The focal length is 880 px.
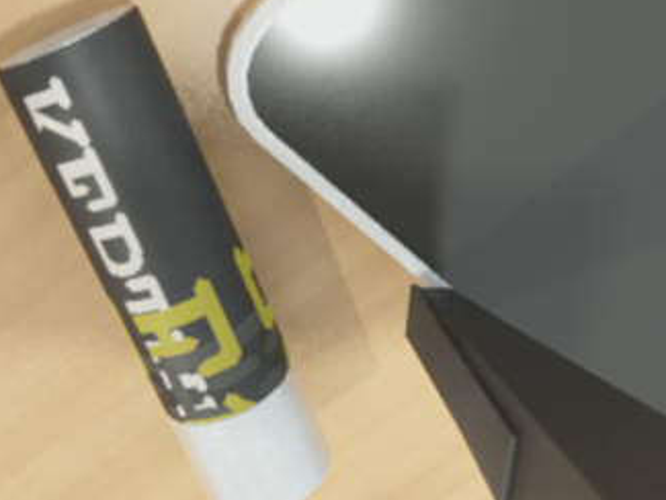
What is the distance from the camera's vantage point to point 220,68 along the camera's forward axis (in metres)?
0.110

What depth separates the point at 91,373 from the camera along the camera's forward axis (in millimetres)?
123

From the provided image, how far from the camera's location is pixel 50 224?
0.373 feet

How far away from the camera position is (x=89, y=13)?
10.4 cm

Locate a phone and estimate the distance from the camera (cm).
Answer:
(638,60), 11.0 cm

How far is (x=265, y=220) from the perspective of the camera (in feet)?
0.390

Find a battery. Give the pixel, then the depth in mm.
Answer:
(169, 259), 99 mm

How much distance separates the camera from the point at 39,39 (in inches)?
4.11

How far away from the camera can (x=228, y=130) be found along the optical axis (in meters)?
0.113

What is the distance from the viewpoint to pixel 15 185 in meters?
0.111
